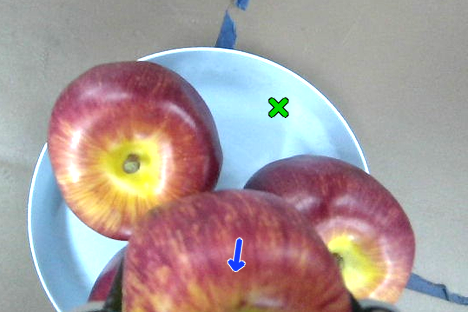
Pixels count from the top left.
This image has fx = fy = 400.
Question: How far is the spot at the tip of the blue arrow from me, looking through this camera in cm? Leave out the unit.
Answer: 10.7

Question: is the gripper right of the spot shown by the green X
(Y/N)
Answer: N

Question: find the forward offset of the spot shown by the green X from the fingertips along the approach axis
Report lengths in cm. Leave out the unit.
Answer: 6.4

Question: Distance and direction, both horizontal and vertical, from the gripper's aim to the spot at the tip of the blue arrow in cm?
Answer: right 0.0, up 2.7

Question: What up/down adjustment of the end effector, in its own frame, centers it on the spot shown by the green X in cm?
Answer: up 6.4

